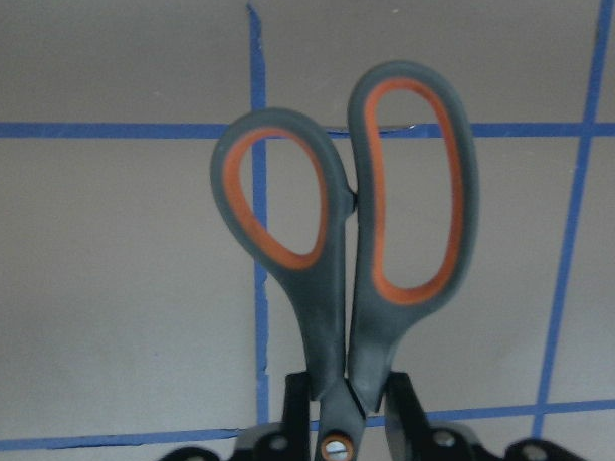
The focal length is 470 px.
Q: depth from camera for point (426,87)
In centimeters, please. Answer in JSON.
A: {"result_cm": 27.2}
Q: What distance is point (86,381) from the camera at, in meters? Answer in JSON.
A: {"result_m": 0.353}
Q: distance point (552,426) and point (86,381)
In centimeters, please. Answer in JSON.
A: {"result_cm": 38.8}
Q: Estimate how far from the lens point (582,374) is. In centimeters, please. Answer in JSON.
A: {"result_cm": 39.2}
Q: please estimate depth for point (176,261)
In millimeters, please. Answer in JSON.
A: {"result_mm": 334}
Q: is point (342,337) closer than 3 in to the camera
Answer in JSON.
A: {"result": false}
